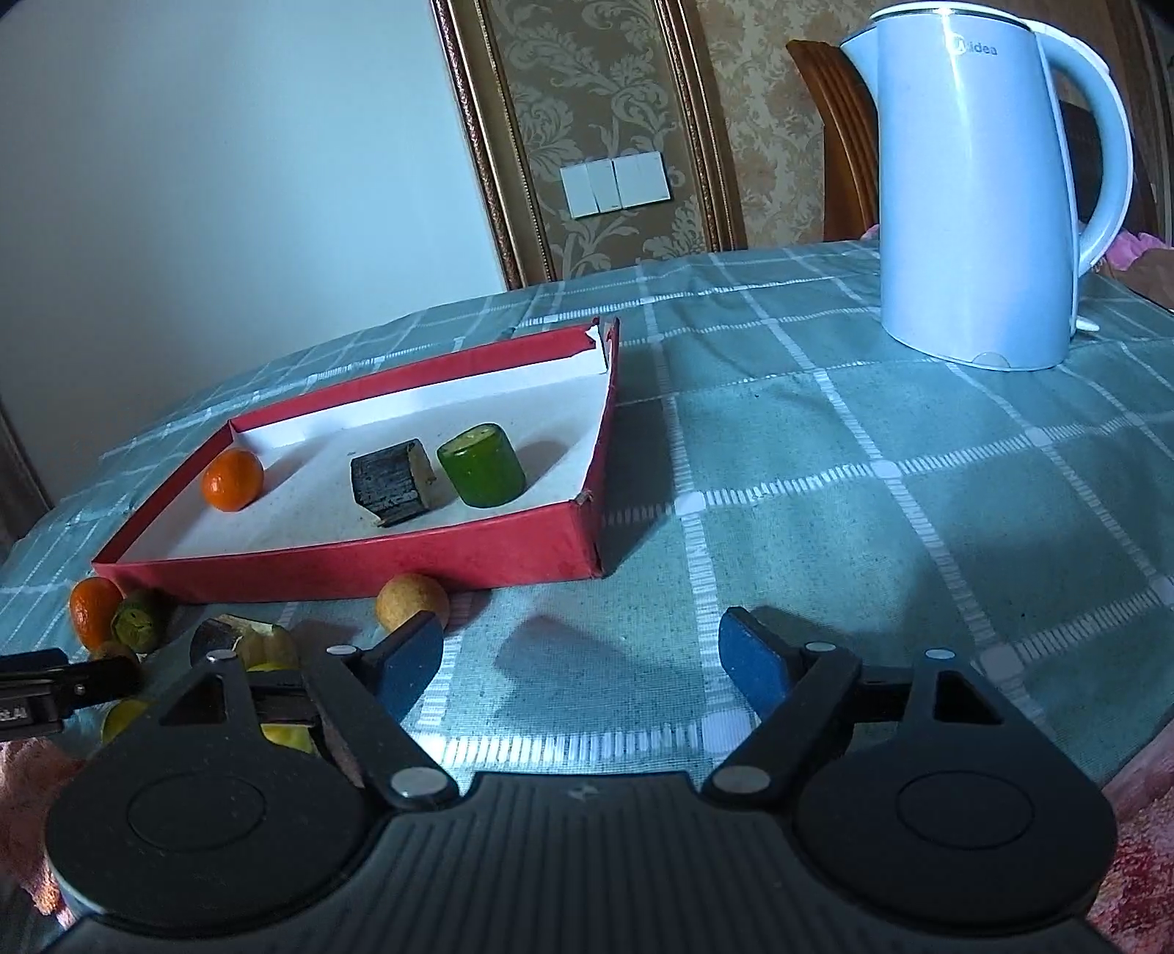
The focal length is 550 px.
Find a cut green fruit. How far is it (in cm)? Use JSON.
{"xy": [483, 468], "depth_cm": 23.7}
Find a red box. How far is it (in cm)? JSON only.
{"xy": [312, 564], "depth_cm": 19.9}
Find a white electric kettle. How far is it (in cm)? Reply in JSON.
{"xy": [984, 246], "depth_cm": 22.9}
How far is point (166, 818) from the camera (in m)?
0.039
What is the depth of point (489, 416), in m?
0.328
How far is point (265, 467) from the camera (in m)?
0.357
